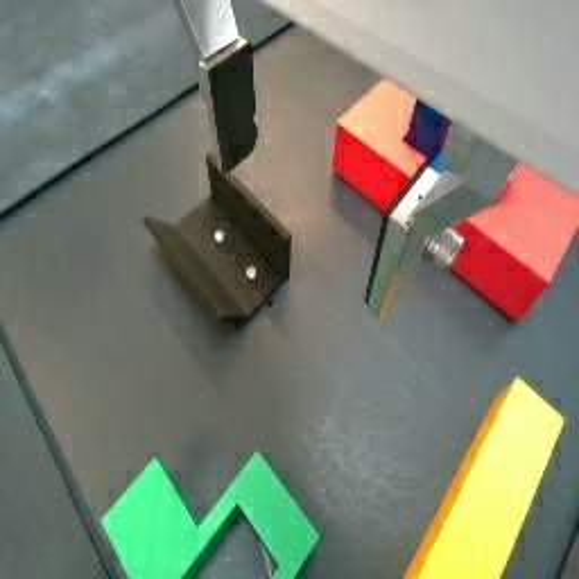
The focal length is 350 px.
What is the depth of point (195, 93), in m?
0.49
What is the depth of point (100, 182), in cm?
41.8
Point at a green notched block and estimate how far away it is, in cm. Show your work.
Pixel: (152, 532)
Endpoints: (105, 515), (304, 515)
Apparent span = 304 − 105 = 199 px
Actual span ≈ 13.4 cm
Depth = focal length × actual span ÷ apparent span = 350 × 13.4 ÷ 199 = 23.6 cm
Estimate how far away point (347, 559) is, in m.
0.25
